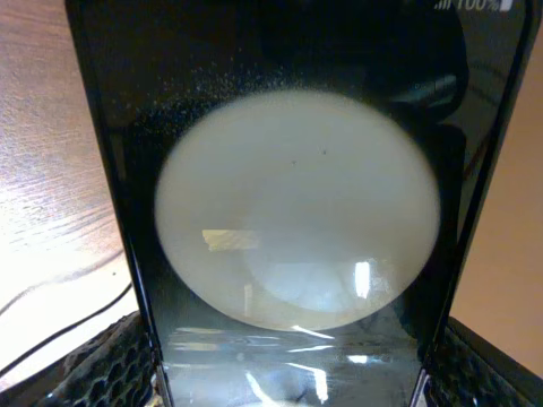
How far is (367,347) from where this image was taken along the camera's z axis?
9.5 cm

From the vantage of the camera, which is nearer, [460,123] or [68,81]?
[460,123]

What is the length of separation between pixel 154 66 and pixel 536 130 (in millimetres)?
757

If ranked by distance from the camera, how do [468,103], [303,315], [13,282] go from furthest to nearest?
[13,282] → [303,315] → [468,103]

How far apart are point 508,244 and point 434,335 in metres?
0.740

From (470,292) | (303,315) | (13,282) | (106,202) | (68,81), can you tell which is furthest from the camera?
(470,292)

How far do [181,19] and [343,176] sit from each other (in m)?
0.040

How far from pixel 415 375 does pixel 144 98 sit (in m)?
0.095

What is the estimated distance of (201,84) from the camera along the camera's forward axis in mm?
66

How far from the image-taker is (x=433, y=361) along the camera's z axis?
0.298ft

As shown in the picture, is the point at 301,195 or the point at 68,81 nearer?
the point at 301,195

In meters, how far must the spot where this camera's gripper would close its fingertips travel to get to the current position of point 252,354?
0.012

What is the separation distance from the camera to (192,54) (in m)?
0.063

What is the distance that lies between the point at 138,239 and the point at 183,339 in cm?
3.0

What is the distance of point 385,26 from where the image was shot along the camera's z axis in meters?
0.059

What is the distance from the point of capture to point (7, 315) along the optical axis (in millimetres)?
313

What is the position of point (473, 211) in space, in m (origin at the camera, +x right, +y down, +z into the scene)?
(0.042, 0.002, 0.073)

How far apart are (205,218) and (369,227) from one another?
0.112 ft

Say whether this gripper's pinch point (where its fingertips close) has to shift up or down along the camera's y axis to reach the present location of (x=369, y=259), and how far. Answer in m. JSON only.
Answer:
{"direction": "up", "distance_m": 0.021}

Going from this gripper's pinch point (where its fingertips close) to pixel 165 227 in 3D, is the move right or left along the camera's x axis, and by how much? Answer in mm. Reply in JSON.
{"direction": "left", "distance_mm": 28}

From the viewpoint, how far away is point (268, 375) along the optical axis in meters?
0.101

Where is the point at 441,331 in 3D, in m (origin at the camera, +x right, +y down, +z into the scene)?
(0.042, 0.032, 0.087)

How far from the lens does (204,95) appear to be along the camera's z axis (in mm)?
67

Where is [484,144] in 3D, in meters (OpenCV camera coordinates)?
(0.040, -0.011, 0.066)

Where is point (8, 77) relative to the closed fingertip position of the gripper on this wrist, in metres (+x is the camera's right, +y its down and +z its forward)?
(-0.165, -0.110, 0.138)

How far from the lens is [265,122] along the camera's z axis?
6.9 cm
